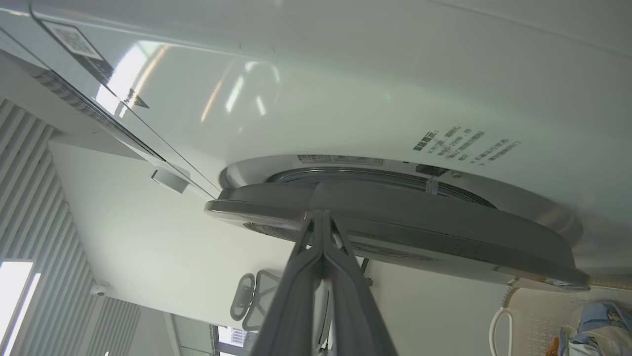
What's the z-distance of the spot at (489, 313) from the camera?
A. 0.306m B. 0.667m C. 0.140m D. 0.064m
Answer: B
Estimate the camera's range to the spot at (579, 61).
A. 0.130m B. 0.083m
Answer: A
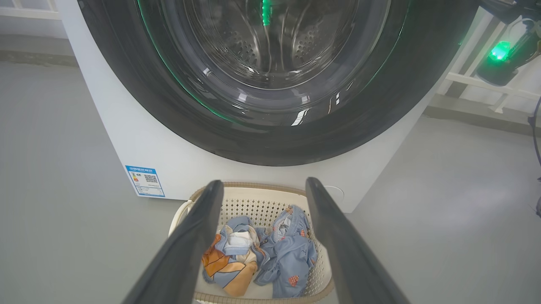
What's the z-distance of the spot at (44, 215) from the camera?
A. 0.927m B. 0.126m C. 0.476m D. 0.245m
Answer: C
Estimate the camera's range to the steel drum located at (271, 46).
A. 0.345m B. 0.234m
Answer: A
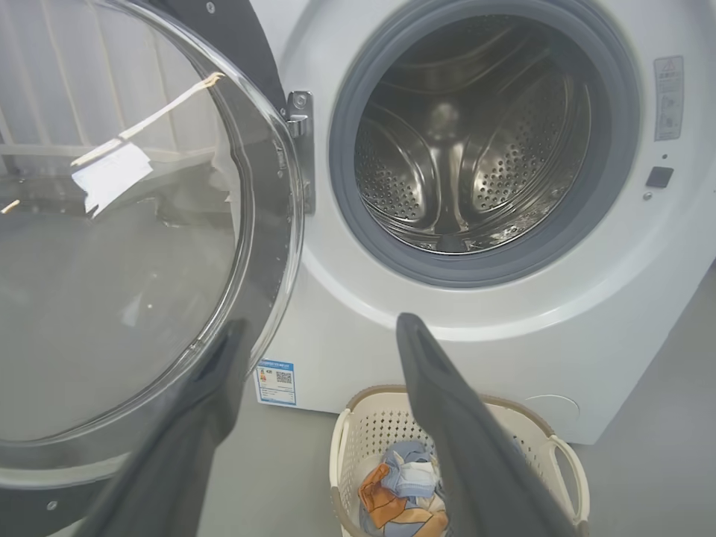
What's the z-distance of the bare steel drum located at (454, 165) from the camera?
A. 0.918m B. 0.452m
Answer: B
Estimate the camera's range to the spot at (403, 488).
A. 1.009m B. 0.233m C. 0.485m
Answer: C
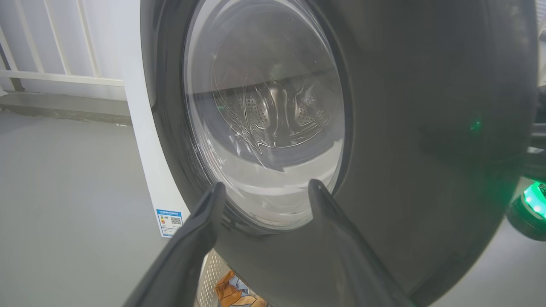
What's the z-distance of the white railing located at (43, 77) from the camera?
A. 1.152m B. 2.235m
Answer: A
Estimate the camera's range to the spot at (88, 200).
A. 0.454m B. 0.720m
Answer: B
